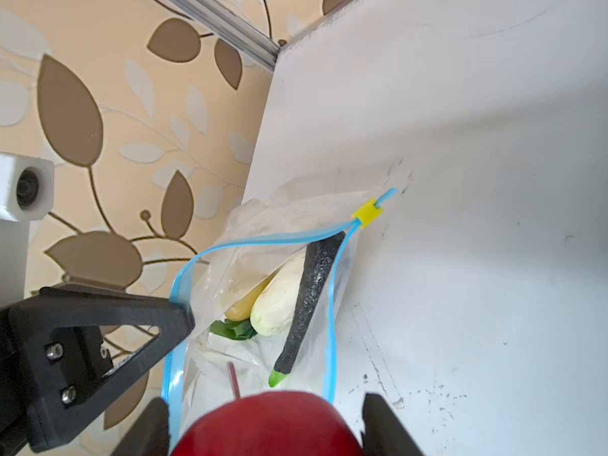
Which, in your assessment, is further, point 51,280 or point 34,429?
point 51,280

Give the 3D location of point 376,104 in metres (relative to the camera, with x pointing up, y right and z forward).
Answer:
(0.130, 0.078, 0.392)

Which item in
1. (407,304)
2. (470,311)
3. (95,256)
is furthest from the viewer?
(95,256)

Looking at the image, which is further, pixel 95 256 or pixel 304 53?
pixel 304 53

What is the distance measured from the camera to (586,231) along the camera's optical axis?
0.745 ft

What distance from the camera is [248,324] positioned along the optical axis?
406 millimetres

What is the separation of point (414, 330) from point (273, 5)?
0.53 m

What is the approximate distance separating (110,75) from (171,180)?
0.18m

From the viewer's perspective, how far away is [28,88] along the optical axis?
0.43 metres

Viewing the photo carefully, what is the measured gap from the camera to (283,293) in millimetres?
347

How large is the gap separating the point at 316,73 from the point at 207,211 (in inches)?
11.44

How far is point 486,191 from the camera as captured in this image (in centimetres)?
27.6

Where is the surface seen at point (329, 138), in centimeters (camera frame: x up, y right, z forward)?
(10.8, 3.0, 44.1)

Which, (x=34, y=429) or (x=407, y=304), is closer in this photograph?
(x=34, y=429)

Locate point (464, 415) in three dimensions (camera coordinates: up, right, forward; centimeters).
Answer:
(-11.9, 10.6, 24.7)

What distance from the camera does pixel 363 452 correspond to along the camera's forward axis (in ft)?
0.27

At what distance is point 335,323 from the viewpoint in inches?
13.74

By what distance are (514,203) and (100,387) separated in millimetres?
283

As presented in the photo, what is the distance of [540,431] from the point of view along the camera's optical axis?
0.711 feet

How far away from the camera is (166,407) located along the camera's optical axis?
3.50 inches

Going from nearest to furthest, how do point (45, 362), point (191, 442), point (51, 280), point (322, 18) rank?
point (191, 442), point (45, 362), point (51, 280), point (322, 18)

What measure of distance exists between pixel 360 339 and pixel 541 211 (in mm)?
169

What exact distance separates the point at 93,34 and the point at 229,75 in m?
0.24
